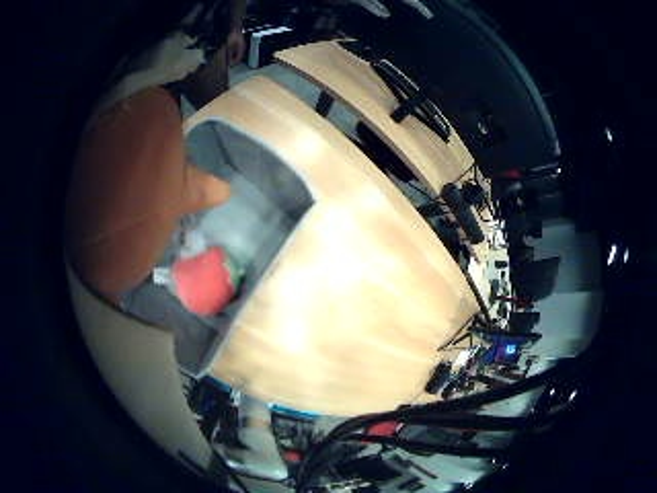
Q1. camera to the spot at [380, 177] distance pls
In centimeters, please. Format: JSON
A1. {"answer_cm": 45.5}

Q2. Tell me the distance from the viewpoint to the spot at [403, 270]. In centimeters, please. Format: JSON
A2. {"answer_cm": 44.7}

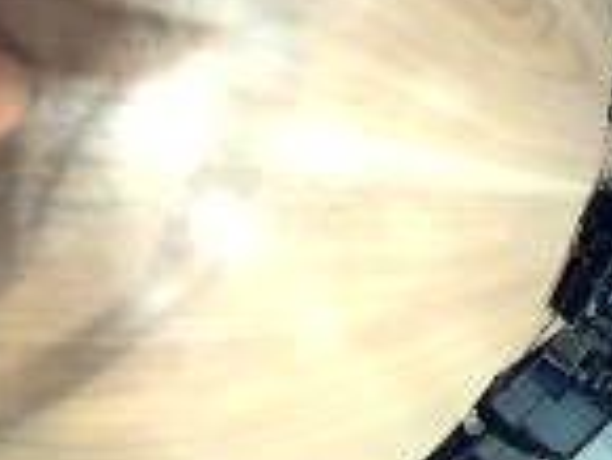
Q3. camera to the spot at [525, 310] distance pls
In centimeters, please. Format: JSON
A3. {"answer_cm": 21.7}

Q4. Tell me the distance from the viewpoint to the spot at [175, 204]. In centimeters, please. Format: JSON
A4. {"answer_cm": 6.8}

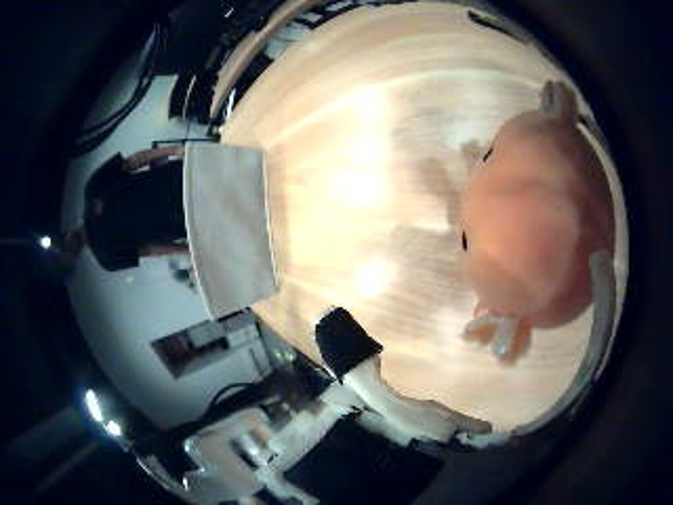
Q5. camera to the spot at [451, 297] distance pls
In centimeters, please. Format: JSON
A5. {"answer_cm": 13.1}

Q6. Tell me the distance from the viewpoint to the spot at [213, 354]. In centimeters, please. Format: JSON
A6. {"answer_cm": 220.4}

